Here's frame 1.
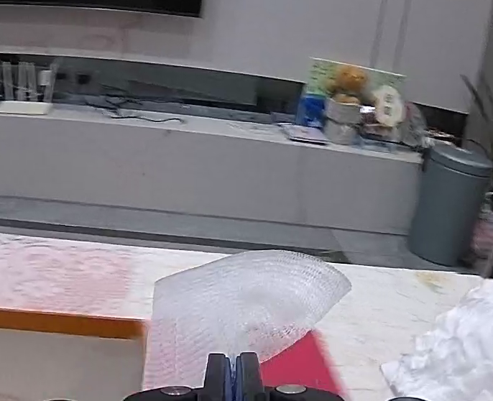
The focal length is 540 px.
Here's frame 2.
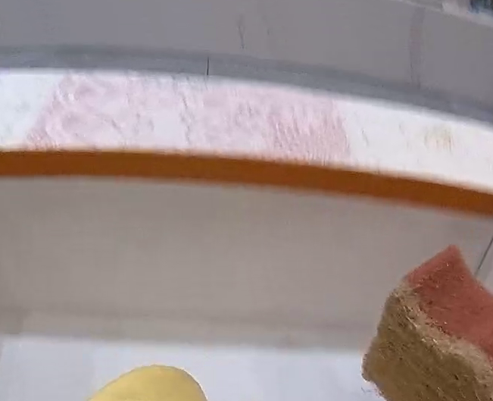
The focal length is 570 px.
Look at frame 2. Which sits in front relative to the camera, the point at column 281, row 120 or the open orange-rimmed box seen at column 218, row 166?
the open orange-rimmed box seen at column 218, row 166
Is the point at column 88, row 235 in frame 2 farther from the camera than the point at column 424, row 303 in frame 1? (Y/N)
N
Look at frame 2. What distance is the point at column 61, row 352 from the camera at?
around 0.29 m
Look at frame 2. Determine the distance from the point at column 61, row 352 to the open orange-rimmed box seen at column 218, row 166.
around 0.13 m
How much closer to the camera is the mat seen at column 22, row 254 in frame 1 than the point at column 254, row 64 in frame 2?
1.09 m
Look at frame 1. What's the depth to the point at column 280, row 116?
around 2.07 m
